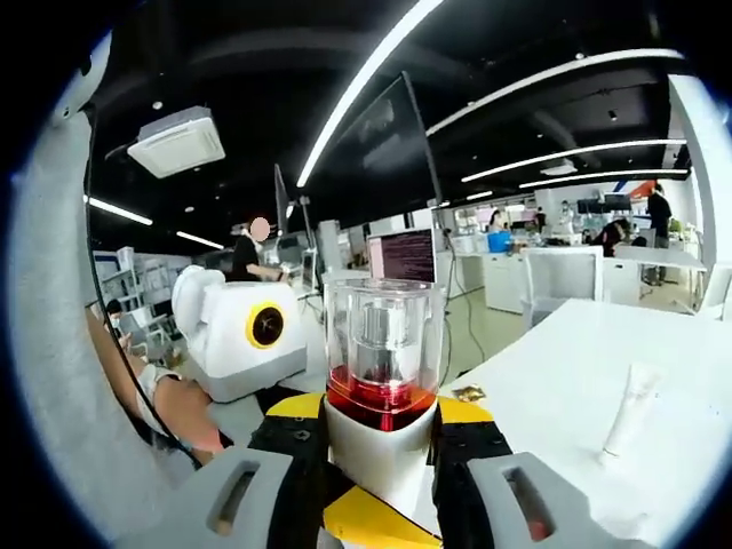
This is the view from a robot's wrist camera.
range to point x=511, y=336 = 2147 mm
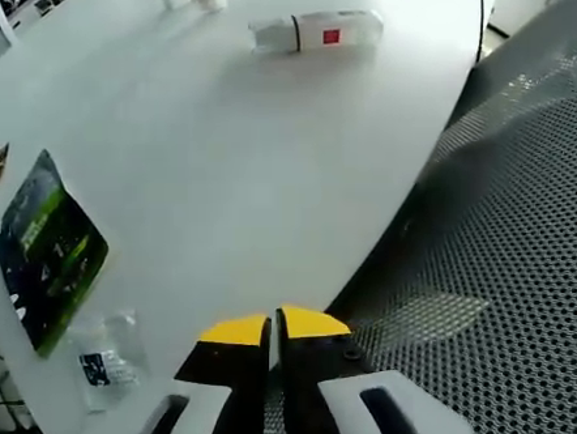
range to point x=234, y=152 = 175 mm
